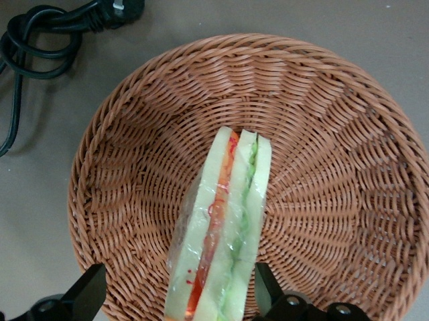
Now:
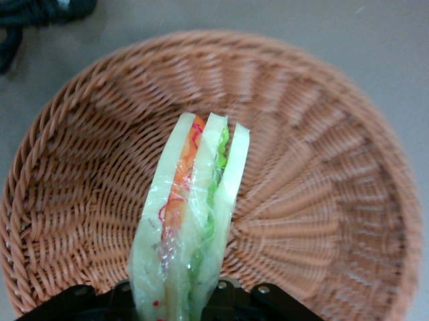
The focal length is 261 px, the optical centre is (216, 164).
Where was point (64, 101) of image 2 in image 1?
[121, 96]
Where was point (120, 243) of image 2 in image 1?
[161, 218]
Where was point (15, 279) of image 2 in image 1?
[80, 242]
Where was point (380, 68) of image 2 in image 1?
[405, 64]
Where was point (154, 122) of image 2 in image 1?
[192, 114]
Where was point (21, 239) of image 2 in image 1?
[84, 210]
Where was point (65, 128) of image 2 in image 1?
[120, 118]
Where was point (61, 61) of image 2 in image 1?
[113, 60]
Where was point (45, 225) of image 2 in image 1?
[102, 200]
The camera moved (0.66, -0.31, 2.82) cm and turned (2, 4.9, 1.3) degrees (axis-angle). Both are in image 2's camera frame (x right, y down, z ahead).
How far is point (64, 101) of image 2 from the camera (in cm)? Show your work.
In image 1: (121, 96)
Lens distortion: small
With the camera's turn undone = (121, 96) rotated by (-2, -4.9, -1.3) degrees = (94, 106)
Disparity in x = 94 - 64 = 30 px
Pixels from centre = 94 - 216 = -122 px
Depth = (focal length · move right - pixels from centre · move ahead) / disparity = (261 · 0.66 - (-122) · 2.82) / 30 = (172.26 - (-344.04)) / 30 = 516.3 / 30 = 17.2 cm
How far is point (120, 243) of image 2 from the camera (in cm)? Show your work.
In image 1: (161, 218)
Lens distortion: small
With the camera's turn undone = (161, 218) rotated by (-2, -4.9, -1.3) degrees = (138, 230)
Disparity in x = 138 - 120 = 18 px
Pixels from centre = 138 - 216 = -78 px
Depth = (focal length · move right - pixels from centre · move ahead) / disparity = (261 · 0.66 - (-78) · 2.82) / 18 = (172.26 - (-219.96)) / 18 = 392.22 / 18 = 21.8 cm
